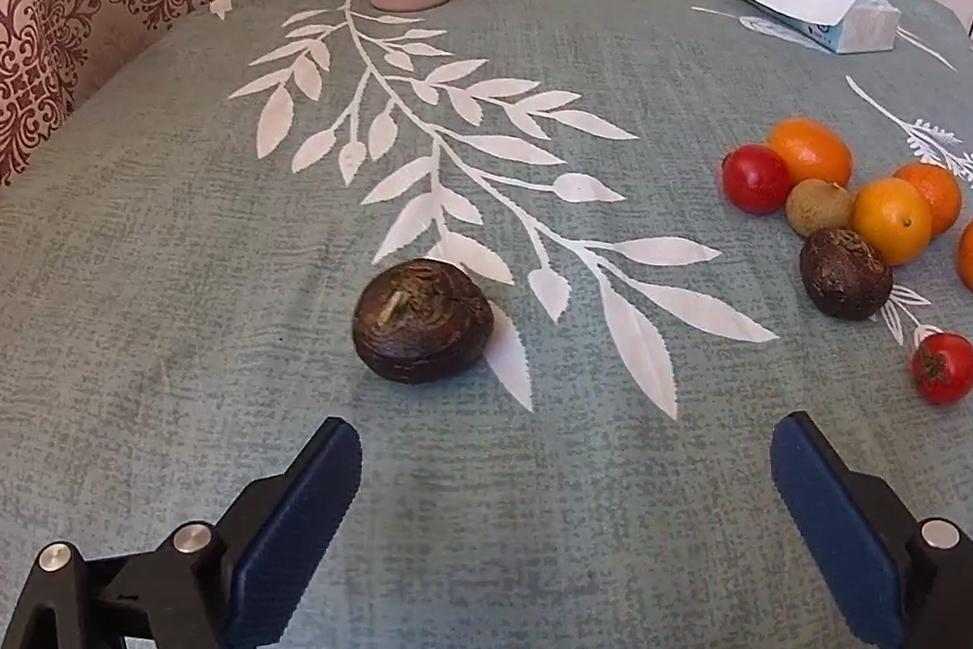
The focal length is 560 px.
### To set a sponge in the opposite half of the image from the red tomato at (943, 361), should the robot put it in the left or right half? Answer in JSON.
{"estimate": "left"}

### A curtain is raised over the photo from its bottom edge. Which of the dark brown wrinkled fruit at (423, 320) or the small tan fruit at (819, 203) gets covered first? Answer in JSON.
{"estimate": "the dark brown wrinkled fruit"}

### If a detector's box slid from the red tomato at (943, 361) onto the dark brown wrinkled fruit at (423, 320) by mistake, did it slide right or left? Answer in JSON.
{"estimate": "left"}

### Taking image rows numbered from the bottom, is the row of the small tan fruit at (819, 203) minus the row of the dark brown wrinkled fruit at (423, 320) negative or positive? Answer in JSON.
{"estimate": "positive"}

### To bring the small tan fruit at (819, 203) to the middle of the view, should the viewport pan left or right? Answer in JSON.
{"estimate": "right"}

